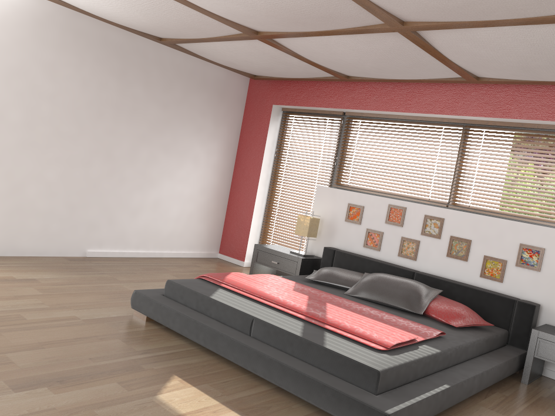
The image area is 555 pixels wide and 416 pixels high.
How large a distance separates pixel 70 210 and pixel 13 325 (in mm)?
2306

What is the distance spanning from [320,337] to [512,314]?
2.04 metres

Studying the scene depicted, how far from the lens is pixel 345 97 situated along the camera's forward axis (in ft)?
19.3

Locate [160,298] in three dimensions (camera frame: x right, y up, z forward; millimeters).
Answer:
(-844, -653, 3778)

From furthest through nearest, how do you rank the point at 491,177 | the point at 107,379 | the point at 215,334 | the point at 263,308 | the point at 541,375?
the point at 491,177, the point at 541,375, the point at 263,308, the point at 215,334, the point at 107,379

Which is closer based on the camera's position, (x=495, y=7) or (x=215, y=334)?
(x=495, y=7)

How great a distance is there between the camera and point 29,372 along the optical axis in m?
2.66

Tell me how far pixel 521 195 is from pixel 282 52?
2574mm

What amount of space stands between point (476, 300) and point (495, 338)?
493mm

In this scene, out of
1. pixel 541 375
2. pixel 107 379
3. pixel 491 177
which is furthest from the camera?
pixel 491 177

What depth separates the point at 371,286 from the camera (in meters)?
4.43

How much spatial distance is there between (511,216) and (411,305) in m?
1.40

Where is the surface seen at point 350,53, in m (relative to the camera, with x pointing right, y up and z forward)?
(0.61, 1.29, 4.33)

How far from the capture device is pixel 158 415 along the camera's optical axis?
2452 millimetres

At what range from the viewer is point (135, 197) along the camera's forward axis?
19.5ft

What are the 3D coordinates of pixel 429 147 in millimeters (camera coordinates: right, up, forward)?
(1569, 624, 5345)

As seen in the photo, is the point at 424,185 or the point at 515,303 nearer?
the point at 515,303

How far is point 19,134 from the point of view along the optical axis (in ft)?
16.1

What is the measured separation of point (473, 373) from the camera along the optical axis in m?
3.32

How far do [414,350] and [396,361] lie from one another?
340 millimetres

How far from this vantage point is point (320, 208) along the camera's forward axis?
5.85 m

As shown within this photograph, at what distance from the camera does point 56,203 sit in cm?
527

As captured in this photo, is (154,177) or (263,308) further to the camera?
(154,177)
